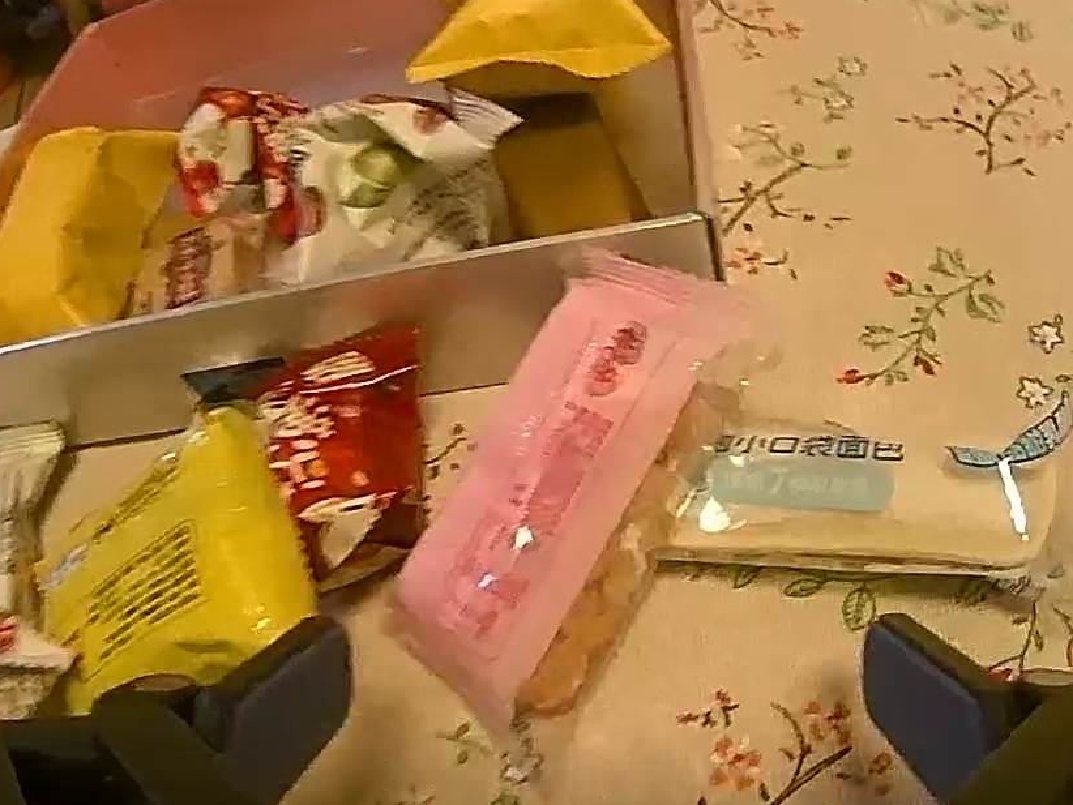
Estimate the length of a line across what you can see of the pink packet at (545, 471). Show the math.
Physical size ≈ 4.1 cm
Edges: (480, 434), (664, 540)
Apparent size = √((664 − 480)² + (540 − 434)²) = 212 px
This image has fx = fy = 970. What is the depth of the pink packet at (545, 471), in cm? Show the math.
Depth = focal length × physical size ÷ apparent size = 970 × 4.1 ÷ 212 = 18.8 cm
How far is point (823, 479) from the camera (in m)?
0.185
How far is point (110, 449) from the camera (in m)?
0.267
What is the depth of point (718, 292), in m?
0.185
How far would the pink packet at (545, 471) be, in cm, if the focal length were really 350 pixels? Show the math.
Depth = focal length × physical size ÷ apparent size = 350 × 4.1 ÷ 212 = 6.8 cm
